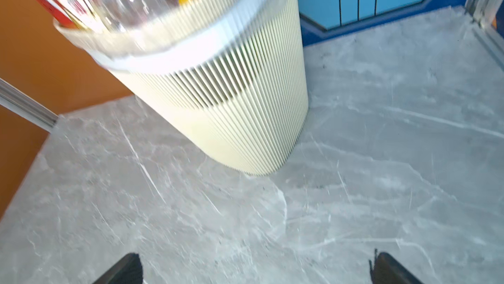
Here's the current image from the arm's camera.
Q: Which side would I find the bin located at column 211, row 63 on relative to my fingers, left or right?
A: left
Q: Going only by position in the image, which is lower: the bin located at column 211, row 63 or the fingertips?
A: the fingertips
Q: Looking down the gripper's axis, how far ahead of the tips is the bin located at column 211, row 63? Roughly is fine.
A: about 6 in
